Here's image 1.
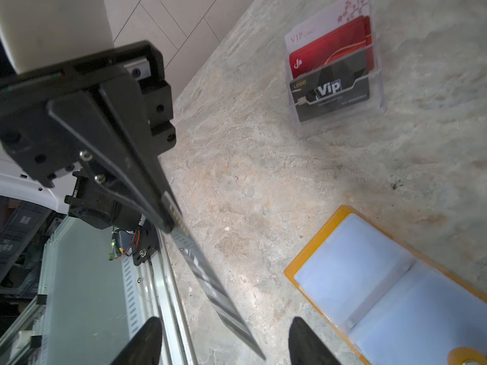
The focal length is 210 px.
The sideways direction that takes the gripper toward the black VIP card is right.
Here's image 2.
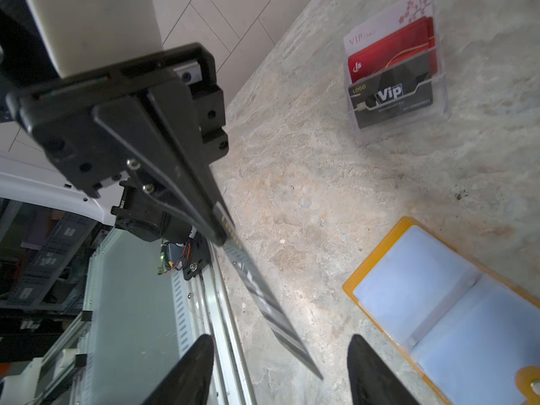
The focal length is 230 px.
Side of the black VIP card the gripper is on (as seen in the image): left
